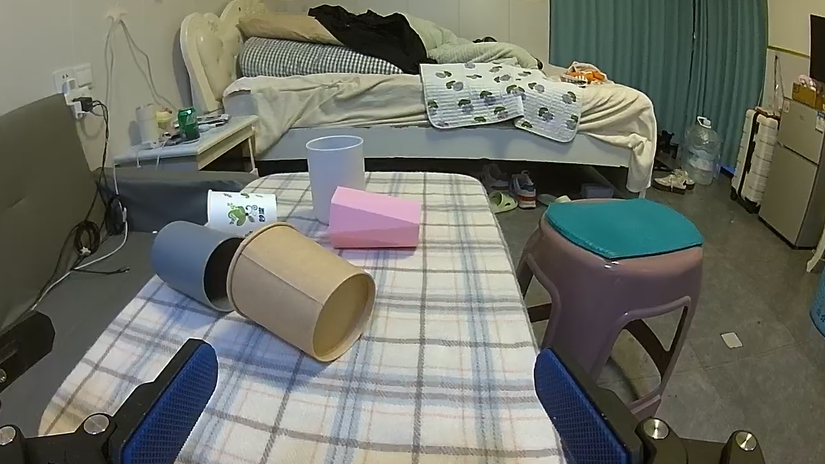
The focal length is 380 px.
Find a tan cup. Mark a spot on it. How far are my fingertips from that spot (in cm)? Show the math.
Where the fingertips would meet: at (380, 339), depth ≈ 12.9 cm
Tan cup: at (286, 283), depth ≈ 25.5 cm
Ahead = object depth - fingertip depth = 25.5 - 12.9 = 12.6 cm
Right of the fingertips ≈ -6.3 cm
Down from the fingertips ≈ -0.3 cm
Straight-line distance = √(ahead² + right² + down²) = √(12.6² + (-6.3)² + (-0.3)²) = 14.1 cm
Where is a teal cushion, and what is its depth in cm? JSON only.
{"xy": [616, 229], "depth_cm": 52.6}
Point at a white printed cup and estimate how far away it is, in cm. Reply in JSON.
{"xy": [231, 213], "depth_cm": 40.9}
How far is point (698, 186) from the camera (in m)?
1.954
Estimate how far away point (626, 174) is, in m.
1.510
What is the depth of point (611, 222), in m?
0.551
